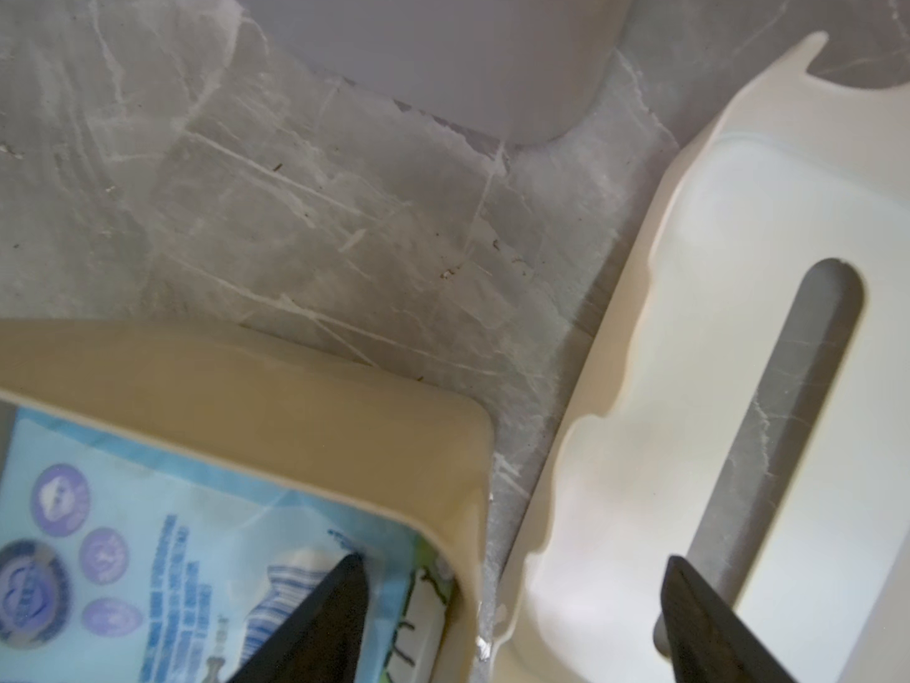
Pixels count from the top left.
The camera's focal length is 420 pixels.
### Is the white lid located at (705,350) down or up from the blue tissue pack located at (154,544), going by the image?
up

### In comparison to the blue tissue pack located at (154,544), how is the white lid located at (705,350) placed relative to the camera: farther or closer?
farther

### Looking at this image, would you say the gripper sits to the right of the white lid located at (705,350)?
no

### Horizontally in the frame, is the blue tissue pack located at (154,544) to the right or left of the hand?
left

